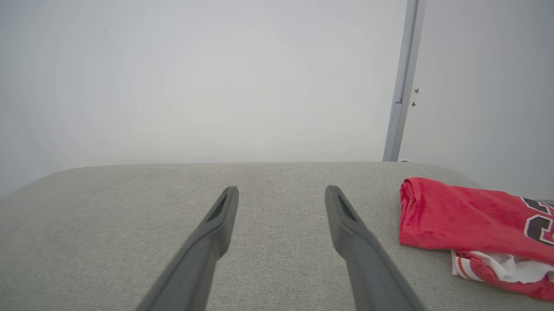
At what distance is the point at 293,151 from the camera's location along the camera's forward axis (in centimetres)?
67.8

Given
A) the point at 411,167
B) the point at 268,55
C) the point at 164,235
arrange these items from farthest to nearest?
the point at 268,55 > the point at 411,167 > the point at 164,235

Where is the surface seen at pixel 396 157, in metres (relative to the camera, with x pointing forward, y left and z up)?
(0.677, -0.384, -0.005)

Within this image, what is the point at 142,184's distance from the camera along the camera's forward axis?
43.2cm

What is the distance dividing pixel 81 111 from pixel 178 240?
68.3cm

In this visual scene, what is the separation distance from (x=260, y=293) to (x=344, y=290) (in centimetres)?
8.6

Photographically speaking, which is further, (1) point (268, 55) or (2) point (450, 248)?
(1) point (268, 55)

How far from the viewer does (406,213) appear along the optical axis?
0.922ft

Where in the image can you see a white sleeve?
(506, 268)

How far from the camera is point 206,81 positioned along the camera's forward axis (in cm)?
60.6

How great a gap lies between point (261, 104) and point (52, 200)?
0.521 meters

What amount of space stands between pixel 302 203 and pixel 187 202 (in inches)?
7.61

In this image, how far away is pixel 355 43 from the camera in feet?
1.762

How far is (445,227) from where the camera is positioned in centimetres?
25.0

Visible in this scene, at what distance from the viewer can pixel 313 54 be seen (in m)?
0.555

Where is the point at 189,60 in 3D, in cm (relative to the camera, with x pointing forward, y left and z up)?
(58.4, 23.6, 26.3)

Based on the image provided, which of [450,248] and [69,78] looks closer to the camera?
[450,248]

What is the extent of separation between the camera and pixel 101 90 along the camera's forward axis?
2.096 ft
